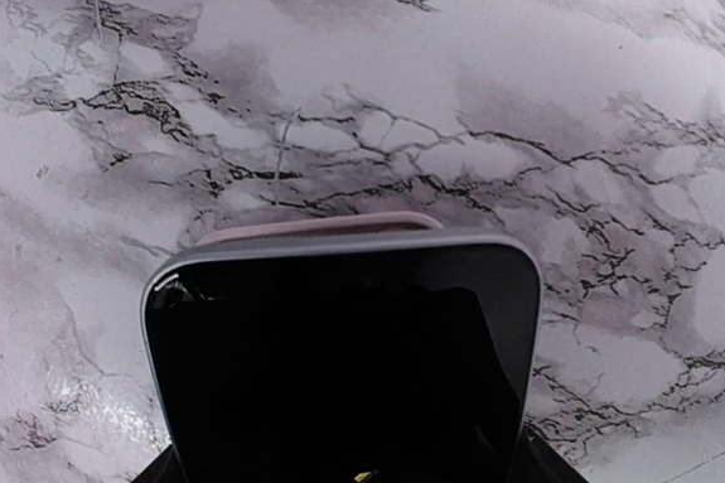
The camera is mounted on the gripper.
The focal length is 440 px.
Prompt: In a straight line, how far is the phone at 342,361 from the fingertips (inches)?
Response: about 1.1 inches

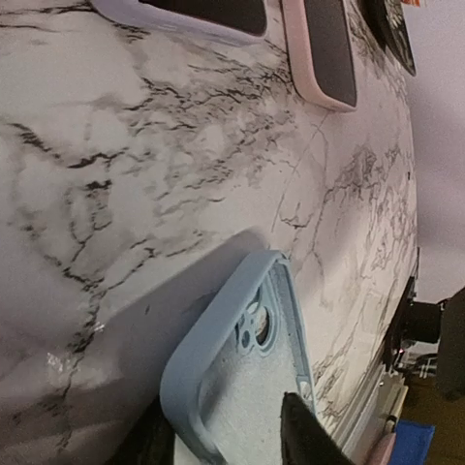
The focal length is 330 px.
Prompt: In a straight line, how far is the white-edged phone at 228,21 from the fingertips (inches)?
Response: about 4.8 inches

